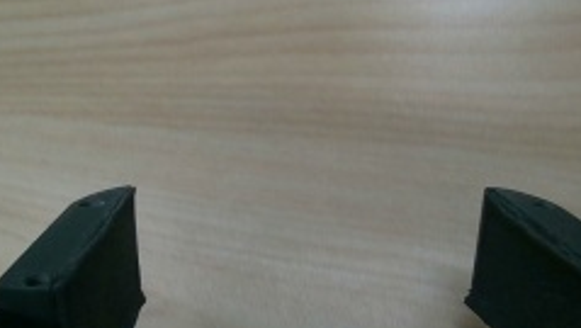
Operator: Could you tell me how far apart the point at (421, 117) and the point at (127, 25) really are?
[a] 14 cm
[b] 10 cm
Robot: b
Operator: Camera-wise, the point at (127, 25) or the point at (509, 125), which is closer?
[a] the point at (509, 125)
[b] the point at (127, 25)
Robot: a
Operator: Distance from camera to the point at (132, 23) minus distance to the point at (421, 117): what is it?
[a] 3 cm
[b] 5 cm
[c] 7 cm
Robot: a
Operator: Tell me the distance between the camera and the point at (487, 40).
[a] 15 cm
[b] 31 cm
Robot: a
Operator: Say the depth of the point at (93, 137).
[a] 8 cm
[b] 15 cm
Robot: b
Operator: i need the depth for the point at (341, 108)
[a] 23 cm
[b] 36 cm
[c] 14 cm
Robot: c
Operator: dist the point at (341, 108) to the point at (509, 125)?
[a] 3 cm
[b] 2 cm
[c] 4 cm
Robot: c
